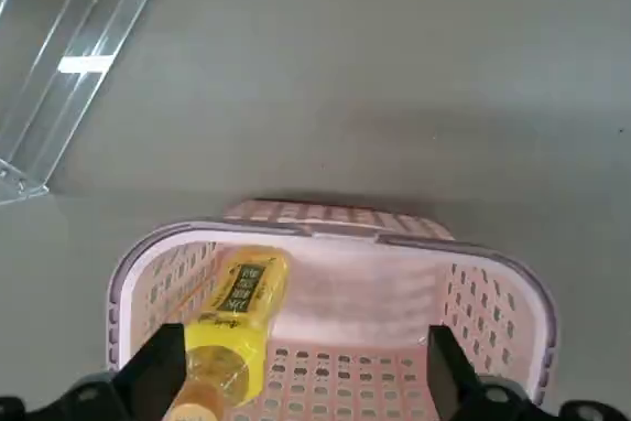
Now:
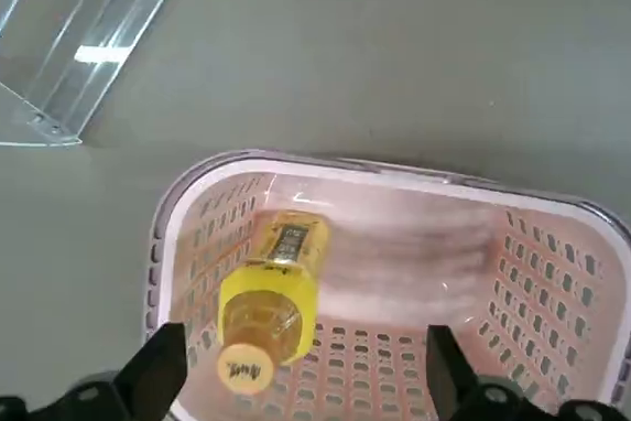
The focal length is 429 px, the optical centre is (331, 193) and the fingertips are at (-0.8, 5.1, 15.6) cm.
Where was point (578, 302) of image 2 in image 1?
[504, 333]
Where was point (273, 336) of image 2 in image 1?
[220, 390]
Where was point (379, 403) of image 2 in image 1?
out of view
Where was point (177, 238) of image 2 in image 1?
[132, 301]
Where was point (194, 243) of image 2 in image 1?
[151, 299]
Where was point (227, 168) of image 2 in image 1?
[171, 239]
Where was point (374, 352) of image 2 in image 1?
[335, 374]
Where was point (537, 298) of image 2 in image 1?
[476, 323]
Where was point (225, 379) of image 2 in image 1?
out of view
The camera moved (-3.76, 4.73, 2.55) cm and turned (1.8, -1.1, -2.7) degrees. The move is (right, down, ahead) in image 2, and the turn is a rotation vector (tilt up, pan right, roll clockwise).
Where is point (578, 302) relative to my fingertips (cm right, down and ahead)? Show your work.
Same point in image 1: (504, 333)
Lens distortion: small
With the camera's turn undone = (504, 333) rotated by (-1.8, 1.1, 2.7) degrees = (508, 358)
Parallax in x = 508 − 578 = -70 px
Pixels from centre = 508 − 331 = 177 px
Depth = (focal length × move right − pixels from centre × move ahead) / parallax = (429 × (-3.76) − 177 × 2.55) / (-70) = (-1613.04 − 451.35) / (-70) = -2064.39 / (-70) = 29.5 cm
Right of the camera ≈ 17.3 cm
Down from the camera ≈ 7.6 cm
From the fingertips = (right, down, depth) − fingertips = (17.3, 7.6, 29.5) − (-0.8, 5.1, 15.6) = (18.1, 2.5, 13.9) cm
Is that point where the fingertips would close? no
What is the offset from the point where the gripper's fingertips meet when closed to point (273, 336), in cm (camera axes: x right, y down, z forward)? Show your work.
Same point in image 1: (220, 390)
Lens distortion: small
With the camera's turn undone = (220, 390) rotated by (-1.8, 1.1, 2.7) degrees = (218, 400)
Parallax in y = 400 − 336 = 64 px
Pixels from centre = 400 − 193 = 207 px
Depth = (focal length × move down − pixels from centre × move ahead) / parallax = (429 × 4.73 − 207 × 2.55) / 64 = (2029.17 − 527.85) / 64 = 1501.32 / 64 = 23.5 cm
Right of the camera = (x − centre x) × depth / focal length = (273 − 331) × 23.5 / 429 = -3.2 cm
Down from the camera = (y − centre y) × depth / focal length = (336 − 193) × 23.5 / 429 = 7.8 cm
From the fingertips = (right, down, depth) − fingertips = (-3.2, 7.8, 23.5) − (-0.8, 5.1, 15.6) = (-2.4, 2.7, 7.9) cm
Is that point where the fingertips would close? no
